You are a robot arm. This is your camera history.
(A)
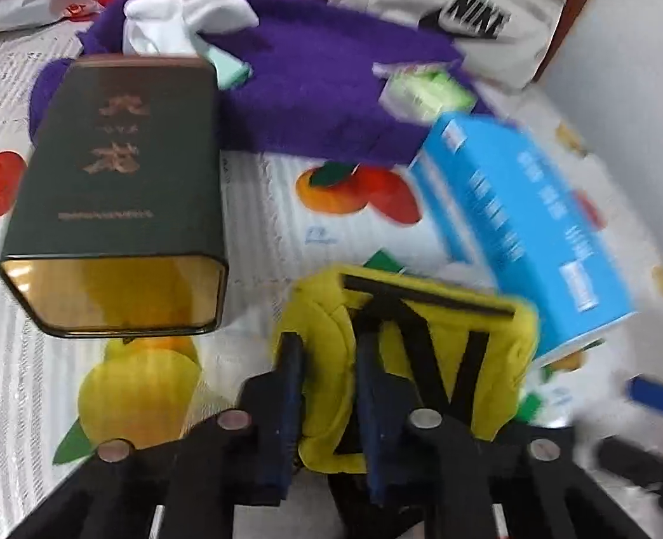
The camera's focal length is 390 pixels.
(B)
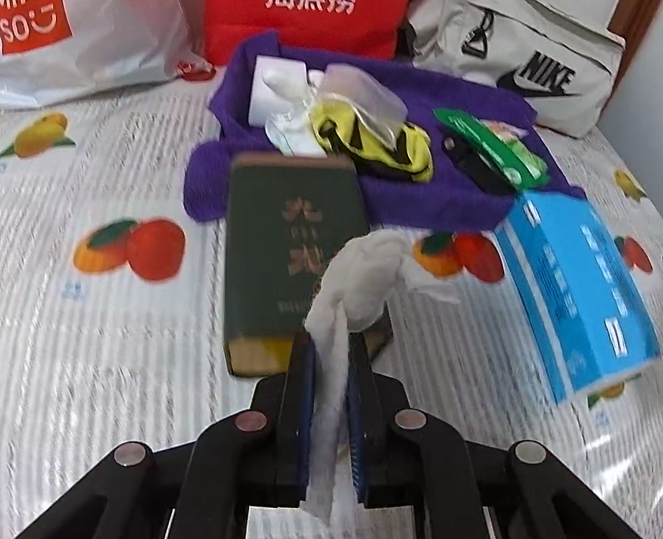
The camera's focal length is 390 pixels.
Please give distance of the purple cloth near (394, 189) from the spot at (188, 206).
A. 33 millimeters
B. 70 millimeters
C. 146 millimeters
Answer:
C. 146 millimeters
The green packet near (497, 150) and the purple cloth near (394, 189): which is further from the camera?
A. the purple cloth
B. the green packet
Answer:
B. the green packet
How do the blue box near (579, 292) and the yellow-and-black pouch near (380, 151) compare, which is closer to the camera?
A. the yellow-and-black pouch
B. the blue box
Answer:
B. the blue box
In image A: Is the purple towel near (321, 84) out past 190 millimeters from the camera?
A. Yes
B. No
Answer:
A. Yes
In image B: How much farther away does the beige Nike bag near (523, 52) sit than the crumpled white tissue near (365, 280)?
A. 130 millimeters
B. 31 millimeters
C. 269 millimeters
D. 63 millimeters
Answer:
C. 269 millimeters
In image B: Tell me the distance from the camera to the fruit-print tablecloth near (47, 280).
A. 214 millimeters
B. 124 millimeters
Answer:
A. 214 millimeters
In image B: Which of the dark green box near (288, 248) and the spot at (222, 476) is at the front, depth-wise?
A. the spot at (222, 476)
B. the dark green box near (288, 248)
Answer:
A. the spot at (222, 476)
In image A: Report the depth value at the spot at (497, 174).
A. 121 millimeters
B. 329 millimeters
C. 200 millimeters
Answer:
C. 200 millimeters
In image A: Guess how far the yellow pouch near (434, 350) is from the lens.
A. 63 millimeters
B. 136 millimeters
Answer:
B. 136 millimeters
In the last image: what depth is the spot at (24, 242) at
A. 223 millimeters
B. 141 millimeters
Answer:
A. 223 millimeters
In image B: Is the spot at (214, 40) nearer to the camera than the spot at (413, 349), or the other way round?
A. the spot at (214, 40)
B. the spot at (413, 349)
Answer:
B. the spot at (413, 349)
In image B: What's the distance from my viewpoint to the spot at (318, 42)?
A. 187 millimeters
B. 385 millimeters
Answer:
B. 385 millimeters
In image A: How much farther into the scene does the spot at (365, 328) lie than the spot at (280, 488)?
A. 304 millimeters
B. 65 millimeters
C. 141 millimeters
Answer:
B. 65 millimeters
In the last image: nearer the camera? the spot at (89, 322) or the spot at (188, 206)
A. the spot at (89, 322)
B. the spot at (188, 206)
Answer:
A. the spot at (89, 322)
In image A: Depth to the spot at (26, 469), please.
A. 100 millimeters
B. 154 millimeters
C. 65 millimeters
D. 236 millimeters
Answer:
A. 100 millimeters
